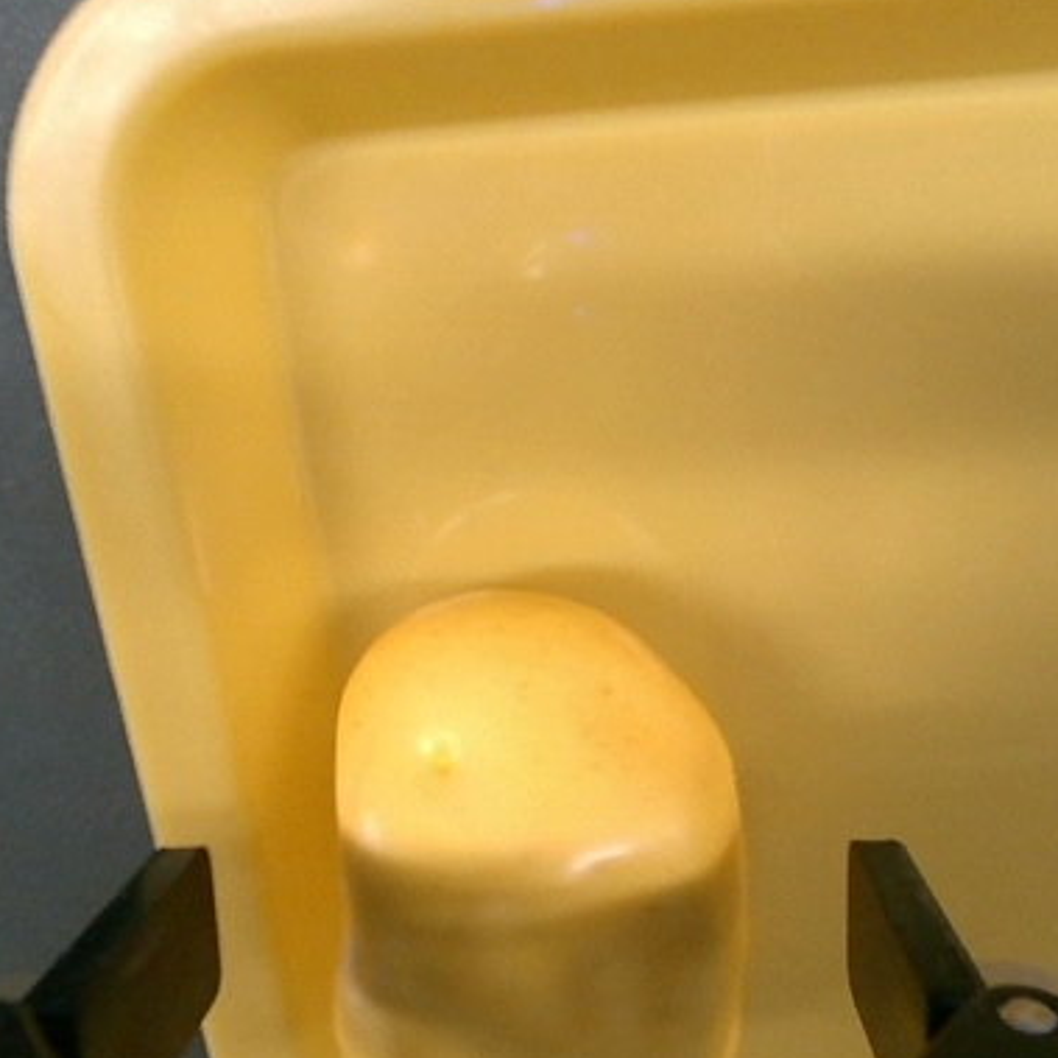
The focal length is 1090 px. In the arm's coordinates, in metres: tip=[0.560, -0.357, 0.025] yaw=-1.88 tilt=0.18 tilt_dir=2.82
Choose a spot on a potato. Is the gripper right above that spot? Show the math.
Potato: at (531, 903)
Going straight down, the gripper lands at: (535, 915)
Gap right in the image ≈ 0.002 m
Gap up in the image ≈ 0.014 m
Image right, in the arm's axes = (cos(yaw), sin(yaw)) = (cos(-1.88), sin(-1.88)) = (-0.304, -0.953)
Image up, in the arm's axes = (-sin(yaw), cos(yaw)) = (0.953, -0.304)
Move = gap right × image right + gap up × image up = 0.002 × (-0.304, -0.953) + 0.014 × (0.953, -0.304) = (0.013, -0.006) m
New position = tip + move = (0.560, -0.357) + (0.013, -0.006) = (0.573, -0.363) m
Length of the move = √(0.013² + (-0.006)²) = 0.014 m
Lined up (within 0.02 m)? 0.014 < 0.02, so yes
